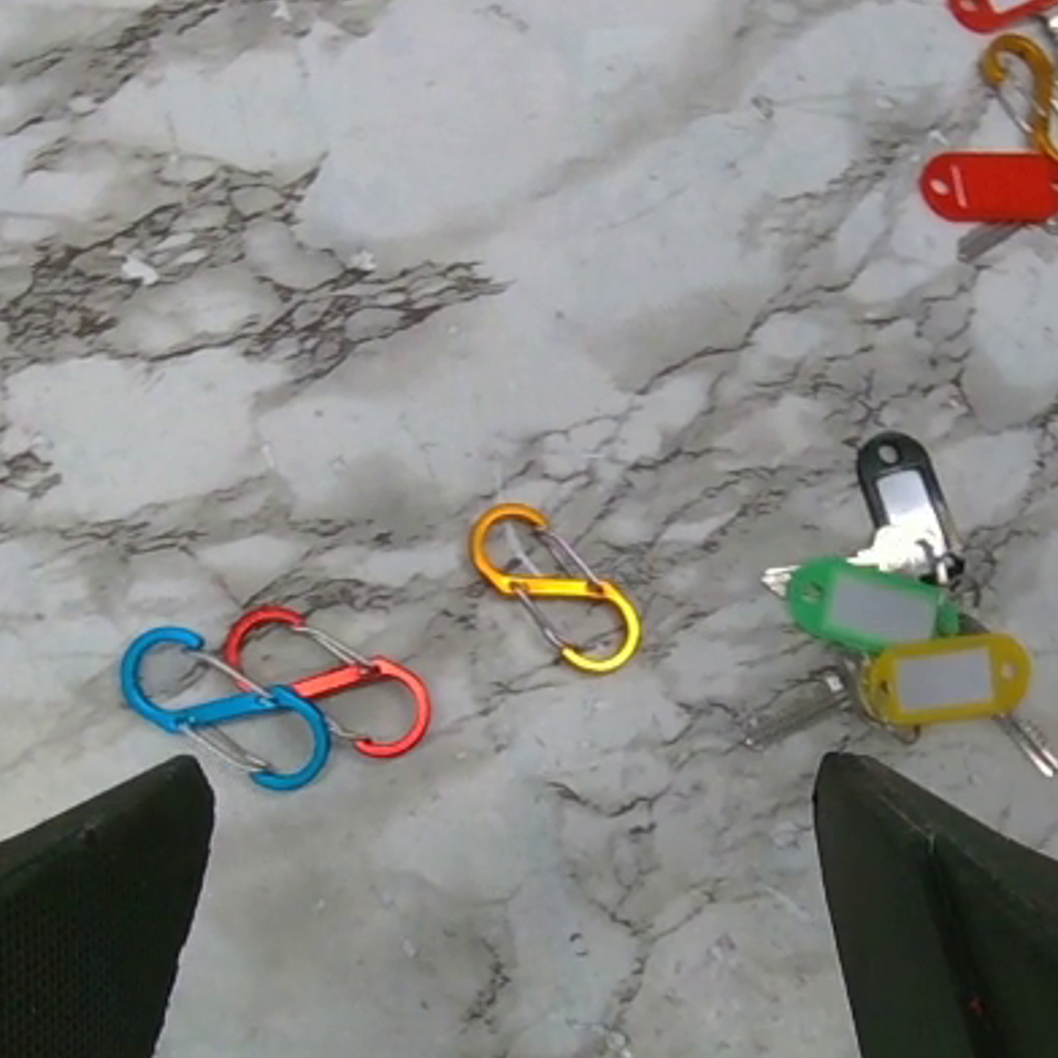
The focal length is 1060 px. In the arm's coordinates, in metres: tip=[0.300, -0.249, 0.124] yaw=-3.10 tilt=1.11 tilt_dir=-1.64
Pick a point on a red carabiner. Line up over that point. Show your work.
Red carabiner: pixel (358, 672)
Going straight down, the gripper lands at: (430, 823)
Offset right in the picture ≈ -0.019 m
Offset up in the picture ≈ 0.035 m
Picture right, in the arm's axes = (cos(yaw), sin(yaw)) = (cos(-3.10), sin(-3.10)) = (-0.999, -0.042)
Picture up, in the arm's axes = (-sin(yaw), cos(yaw)) = (0.042, -0.999)
Move = offset right × picture right + offset up × picture up = -0.019 × (-0.999, -0.042) + 0.035 × (0.042, -0.999) = (0.020, -0.034) m
Target = tip + move = (0.300, -0.249) + (0.020, -0.034) = (0.320, -0.283) m
Distance to move = √(0.020² + (-0.034)²) = 0.039 m
Lined up before moving (within 0.02 m)? 0.039 ≥ 0.02, so no
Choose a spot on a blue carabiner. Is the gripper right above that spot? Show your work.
Blue carabiner: pixel (263, 702)
Going straight down, the gripper lands at: (430, 823)
Offset right in the picture ≈ -0.039 m
Offset up in the picture ≈ 0.027 m
Picture right, in the arm's axes = (cos(yaw), sin(yaw)) = (cos(-3.10), sin(-3.10)) = (-0.999, -0.042)
Picture up, in the arm's axes = (-sin(yaw), cos(yaw)) = (0.042, -0.999)
Move = offset right × picture right + offset up × picture up = -0.039 × (-0.999, -0.042) + 0.027 × (0.042, -0.999) = (0.040, -0.025) m
Target = tip + move = (0.300, -0.249) + (0.040, -0.025) = (0.340, -0.274) m
Distance to move = √(0.040² + (-0.025)²) = 0.047 m
Lined up (within 0.02 m)? 0.047 ≥ 0.02, so no
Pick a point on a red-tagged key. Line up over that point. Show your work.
Red-tagged key: pixel (967, 185)
Going straight down, the gripper lands at: (430, 823)
Offset right in the picture ≈ 0.158 m
Offset up in the picture ≈ 0.193 m
Picture right, in the arm's axes = (cos(yaw), sin(yaw)) = (cos(-3.10), sin(-3.10)) = (-0.999, -0.042)
Picture up, in the arm's axes = (-sin(yaw), cos(yaw)) = (0.042, -0.999)
Move = offset right × picture right + offset up × picture up = 0.158 × (-0.999, -0.042) + 0.193 × (0.042, -0.999) = (-0.150, -0.199) m
Target = tip + move = (0.300, -0.249) + (-0.150, -0.199) = (0.150, -0.448) m
Distance to move = √((-0.150)² + (-0.199)²) = 0.249 m
Lined up before moving (within 0.02 m)? 0.249 ≥ 0.02, so no
